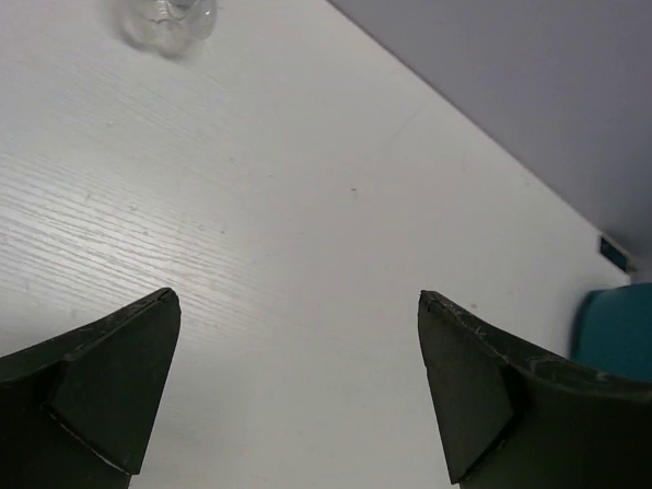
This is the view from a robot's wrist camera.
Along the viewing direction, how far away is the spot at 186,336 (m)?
0.312 meters
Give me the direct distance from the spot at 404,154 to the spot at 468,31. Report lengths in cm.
13.1 centimeters
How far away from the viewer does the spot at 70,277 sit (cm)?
27.4 centimeters
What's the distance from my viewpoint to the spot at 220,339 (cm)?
32.7 centimeters
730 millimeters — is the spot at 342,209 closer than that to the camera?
Yes
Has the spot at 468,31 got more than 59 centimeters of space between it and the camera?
No
